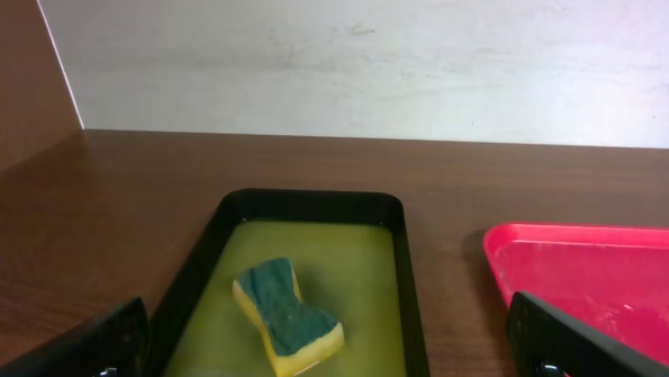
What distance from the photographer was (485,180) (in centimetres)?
49.6

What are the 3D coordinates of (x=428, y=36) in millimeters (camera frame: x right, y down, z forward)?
(137, -221, 528)

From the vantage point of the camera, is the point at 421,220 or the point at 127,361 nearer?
the point at 127,361

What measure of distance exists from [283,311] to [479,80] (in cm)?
46.0

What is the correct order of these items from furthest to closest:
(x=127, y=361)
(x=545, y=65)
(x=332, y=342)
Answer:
(x=545, y=65) > (x=332, y=342) > (x=127, y=361)

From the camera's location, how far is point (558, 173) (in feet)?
1.673

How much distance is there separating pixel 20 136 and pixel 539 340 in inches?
28.09

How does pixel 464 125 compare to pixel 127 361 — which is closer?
pixel 127 361

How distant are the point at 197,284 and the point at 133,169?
0.974 feet

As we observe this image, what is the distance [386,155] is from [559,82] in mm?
279

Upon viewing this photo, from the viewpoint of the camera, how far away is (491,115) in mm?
578

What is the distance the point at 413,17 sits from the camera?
51.8 centimetres

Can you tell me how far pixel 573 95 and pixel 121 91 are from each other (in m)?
0.731

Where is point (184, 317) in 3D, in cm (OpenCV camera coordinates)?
(-12.1, 10.4, 29.3)

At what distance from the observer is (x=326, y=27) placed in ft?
1.759

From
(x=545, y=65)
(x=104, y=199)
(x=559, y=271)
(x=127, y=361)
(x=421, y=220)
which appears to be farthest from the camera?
(x=545, y=65)

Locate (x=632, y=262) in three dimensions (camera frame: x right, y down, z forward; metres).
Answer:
(0.287, 0.071, 0.352)

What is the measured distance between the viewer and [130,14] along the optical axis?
552mm

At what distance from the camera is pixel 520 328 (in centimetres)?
9.1

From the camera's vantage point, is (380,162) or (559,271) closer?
(559,271)

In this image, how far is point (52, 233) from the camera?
400 mm

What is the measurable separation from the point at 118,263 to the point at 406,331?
0.281 m

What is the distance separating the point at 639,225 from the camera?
40.6 centimetres
